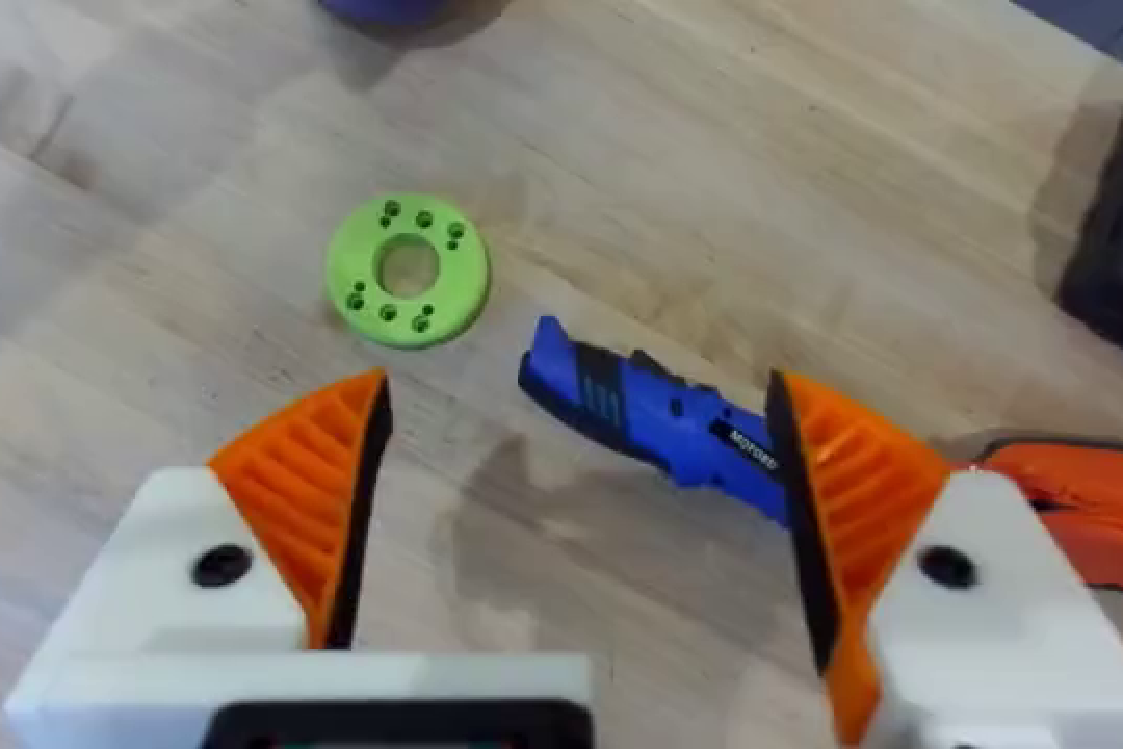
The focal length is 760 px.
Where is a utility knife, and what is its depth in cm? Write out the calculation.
Position in the image: (651, 419)
Endpoints: (643, 461), (683, 381)
Size in the image = √((683 − 643)² + (461 − 381)²) = 89 px
Actual size ≈ 4.8 cm
Distance = focal length × actual size / size in the image = 760 × 4.8 / 89 = 41.0 cm
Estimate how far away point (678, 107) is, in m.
0.471
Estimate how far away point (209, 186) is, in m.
0.444
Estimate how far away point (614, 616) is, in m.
0.423
